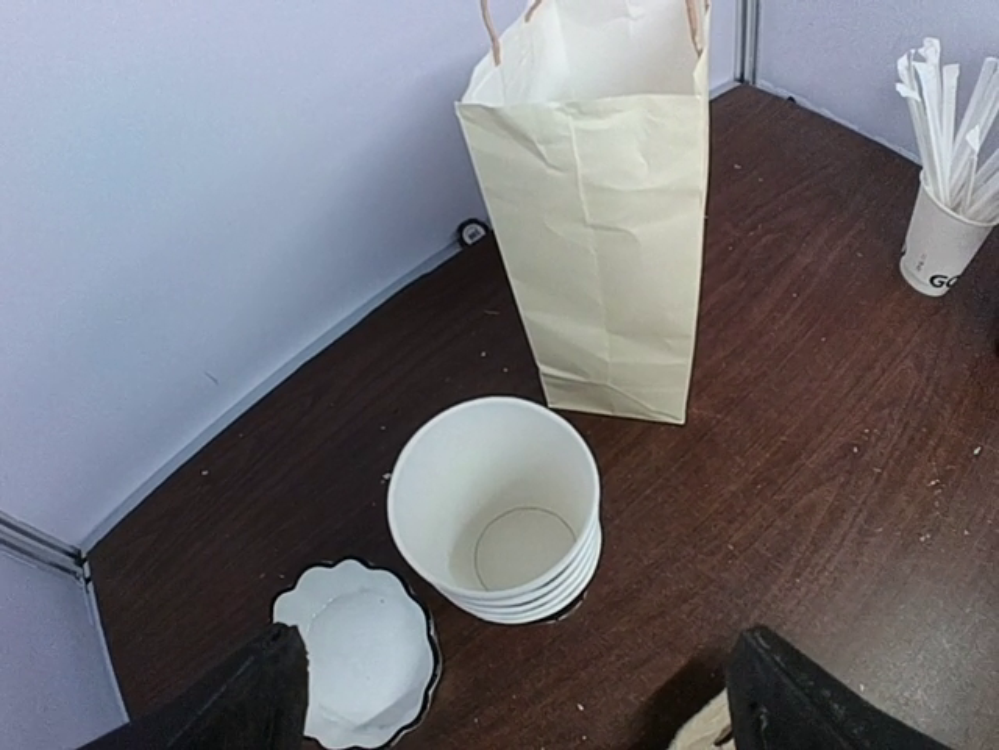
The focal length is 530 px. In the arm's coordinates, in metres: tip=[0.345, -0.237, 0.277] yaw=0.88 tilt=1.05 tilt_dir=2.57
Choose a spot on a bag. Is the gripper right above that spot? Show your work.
Bag: pixel (584, 108)
Going straight down, the gripper lands at: (597, 696)
Offset right in the picture ≈ 0.028 m, ignoring height (the point only appears left of the landing spot because of the viewpoint)
Offset up in the picture ≈ 0.193 m
Picture right, in the arm's axes = (cos(yaw), sin(yaw)) = (cos(0.88), sin(0.88)) = (0.637, 0.771)
Picture up, in the arm's axes = (-sin(yaw), cos(yaw)) = (-0.771, 0.637)
Move = offset right × picture right + offset up × picture up = 0.028 × (0.637, 0.771) + 0.193 × (-0.771, 0.637) = (-0.131, 0.145) m
Target = tip + move = (0.345, -0.237) + (-0.131, 0.145) = (0.214, -0.092) m
Length of the move = √((-0.131)² + 0.145²) = 0.195 m
Lined up (within 0.02 m)? 0.195 ≥ 0.02, so no
